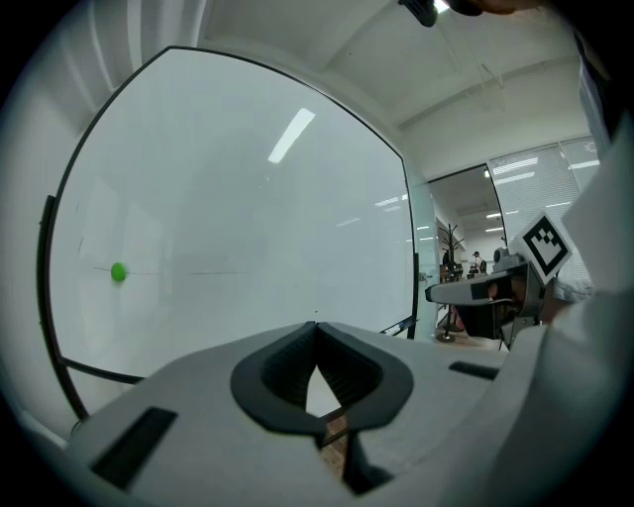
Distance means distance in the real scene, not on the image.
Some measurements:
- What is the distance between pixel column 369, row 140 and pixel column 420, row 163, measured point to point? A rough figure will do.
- Estimated: 223 cm.
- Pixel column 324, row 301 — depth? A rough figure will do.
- About 35 cm from the camera.
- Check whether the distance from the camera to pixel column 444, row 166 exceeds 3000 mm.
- no
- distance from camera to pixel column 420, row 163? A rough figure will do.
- I'd estimate 196 cm.
